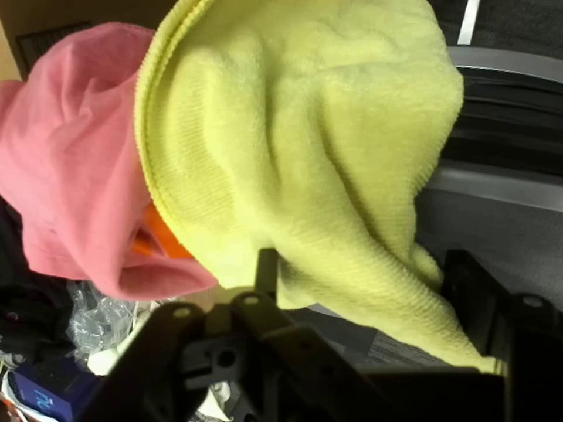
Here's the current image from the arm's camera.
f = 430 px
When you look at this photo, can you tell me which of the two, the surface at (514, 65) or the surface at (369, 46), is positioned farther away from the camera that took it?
the surface at (514, 65)

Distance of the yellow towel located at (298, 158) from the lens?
roughly 15.8 cm

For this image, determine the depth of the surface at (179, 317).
roughly 11.0 cm

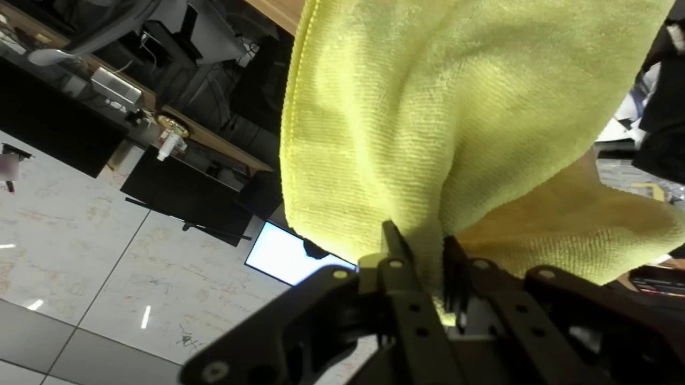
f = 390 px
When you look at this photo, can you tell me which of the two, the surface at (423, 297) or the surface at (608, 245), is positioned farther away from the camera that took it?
the surface at (608, 245)

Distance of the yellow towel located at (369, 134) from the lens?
roughly 15.9 cm

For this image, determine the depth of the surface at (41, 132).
roughly 244.2 cm

